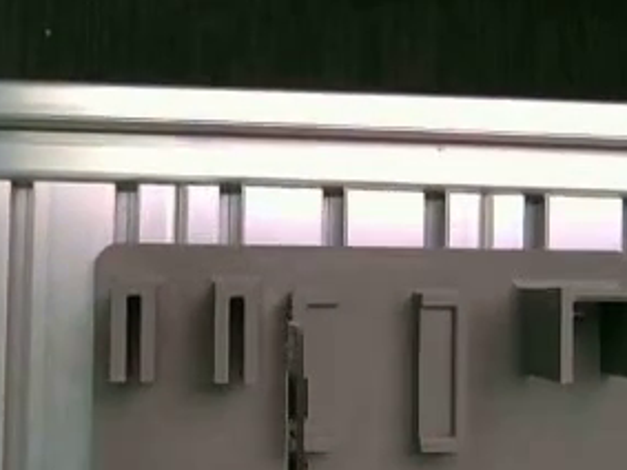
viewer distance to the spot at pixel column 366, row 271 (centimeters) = 33.5
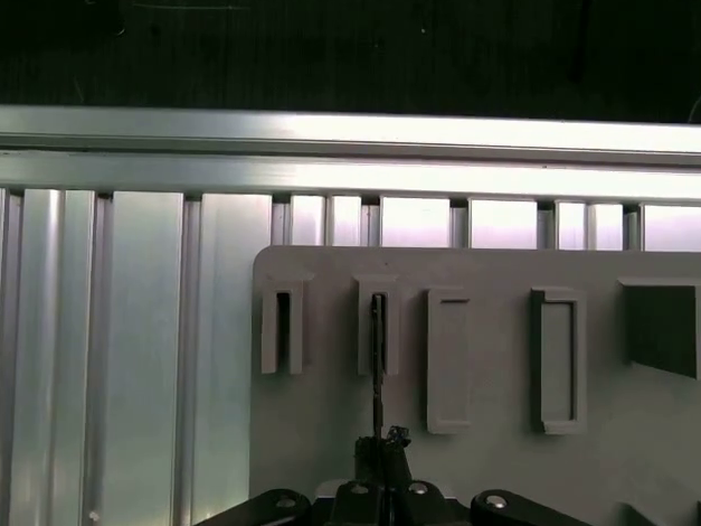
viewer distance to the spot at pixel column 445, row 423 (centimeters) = 17.7
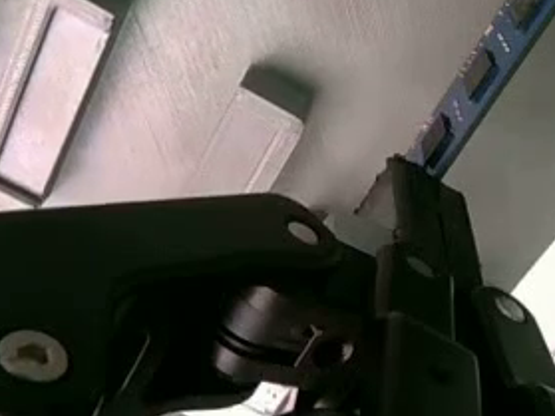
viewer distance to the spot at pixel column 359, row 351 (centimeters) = 10.3
